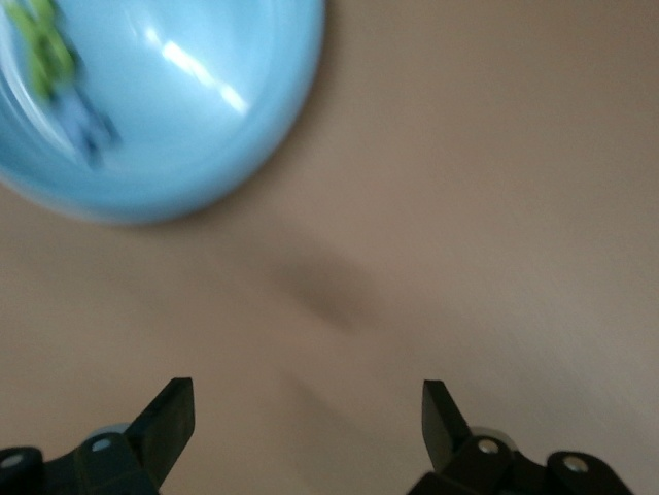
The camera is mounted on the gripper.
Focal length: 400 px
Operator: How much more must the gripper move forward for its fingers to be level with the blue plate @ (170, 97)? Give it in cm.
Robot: 5.3 centimeters
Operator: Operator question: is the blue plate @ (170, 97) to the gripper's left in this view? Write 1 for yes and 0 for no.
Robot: 1
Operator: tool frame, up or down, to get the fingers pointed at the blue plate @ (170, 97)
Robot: up
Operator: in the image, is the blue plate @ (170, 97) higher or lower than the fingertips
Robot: higher
